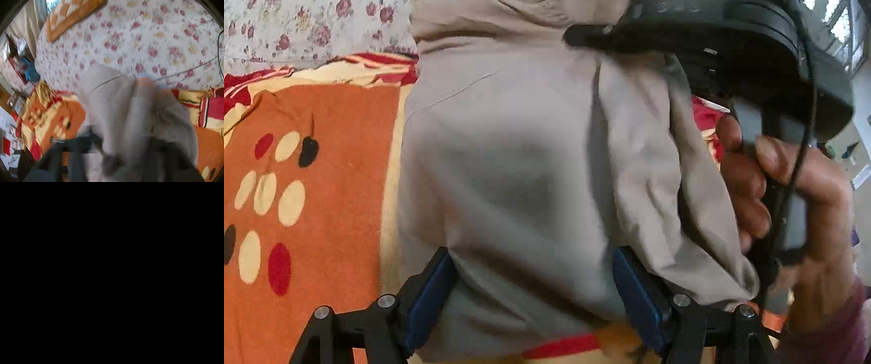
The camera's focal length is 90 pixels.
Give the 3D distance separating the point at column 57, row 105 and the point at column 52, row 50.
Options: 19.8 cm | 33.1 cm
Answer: 33.1 cm
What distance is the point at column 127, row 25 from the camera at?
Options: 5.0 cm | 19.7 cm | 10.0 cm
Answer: 19.7 cm
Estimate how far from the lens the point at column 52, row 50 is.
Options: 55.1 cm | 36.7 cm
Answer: 36.7 cm
